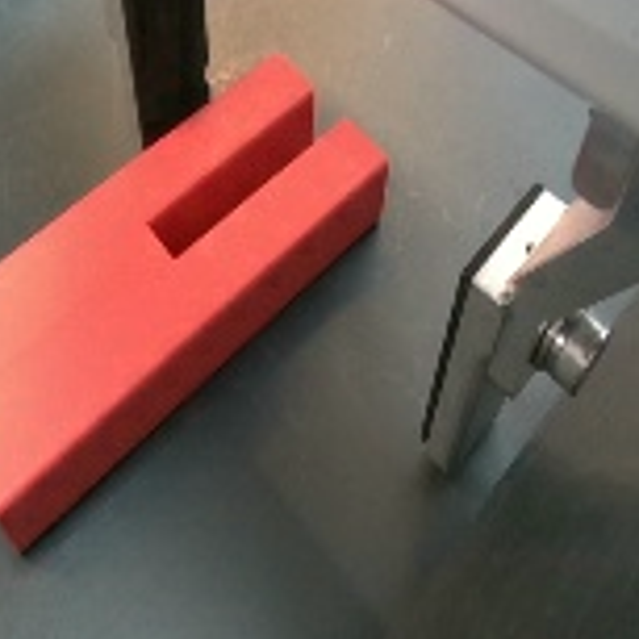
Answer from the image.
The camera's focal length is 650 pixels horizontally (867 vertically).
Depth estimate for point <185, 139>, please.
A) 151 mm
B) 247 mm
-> A) 151 mm
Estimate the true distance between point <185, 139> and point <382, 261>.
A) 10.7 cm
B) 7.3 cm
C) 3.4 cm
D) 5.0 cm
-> D) 5.0 cm
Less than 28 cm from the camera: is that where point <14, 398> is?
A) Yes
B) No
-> A) Yes
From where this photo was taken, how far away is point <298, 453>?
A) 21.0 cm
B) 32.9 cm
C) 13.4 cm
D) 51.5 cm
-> C) 13.4 cm
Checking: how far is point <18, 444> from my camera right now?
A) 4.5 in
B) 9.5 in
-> A) 4.5 in
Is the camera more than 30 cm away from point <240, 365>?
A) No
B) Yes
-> A) No
